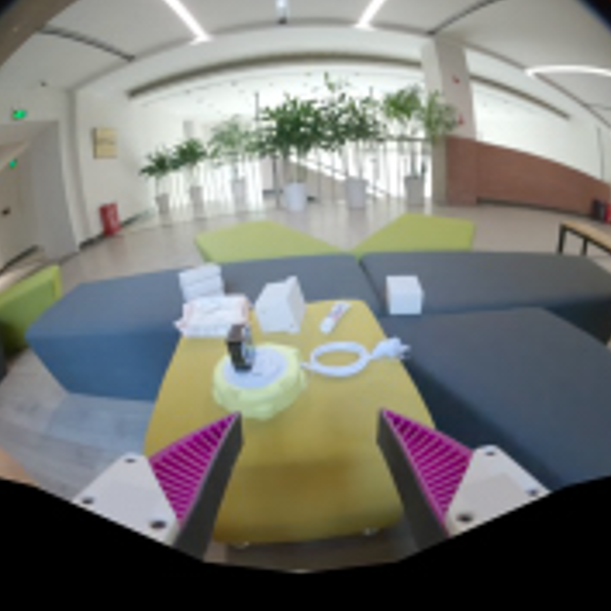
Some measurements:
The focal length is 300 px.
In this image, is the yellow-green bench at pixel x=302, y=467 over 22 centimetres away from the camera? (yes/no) Yes
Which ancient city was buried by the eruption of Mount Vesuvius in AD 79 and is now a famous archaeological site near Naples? The city was Pompeii.
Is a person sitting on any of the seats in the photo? No, nobody is sitting on any of the seats.
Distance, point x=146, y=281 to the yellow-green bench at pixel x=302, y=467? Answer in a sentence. As the crow flies, point x=146, y=281 to the yellow-green bench at pixel x=302, y=467 is 99 centimetres.
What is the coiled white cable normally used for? It is normally used to carry electrical power to a device.
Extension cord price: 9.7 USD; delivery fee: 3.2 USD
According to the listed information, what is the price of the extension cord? 9.7 USD
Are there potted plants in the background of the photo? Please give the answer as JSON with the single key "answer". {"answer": "yes"}
